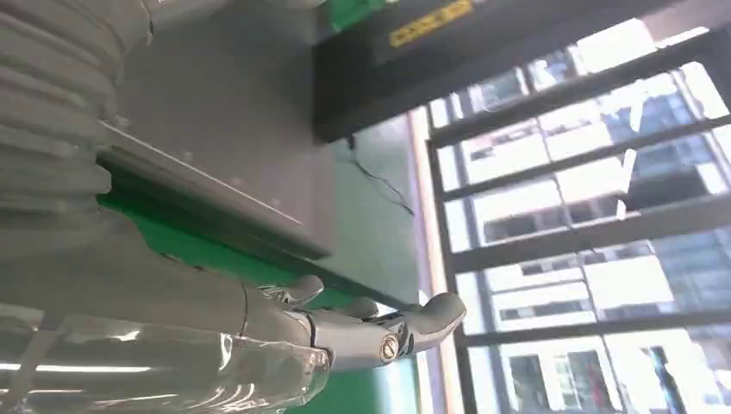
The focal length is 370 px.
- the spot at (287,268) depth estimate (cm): 46.1
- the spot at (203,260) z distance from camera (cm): 37.2
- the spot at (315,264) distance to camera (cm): 46.9
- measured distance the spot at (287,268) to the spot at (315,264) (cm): 3.5
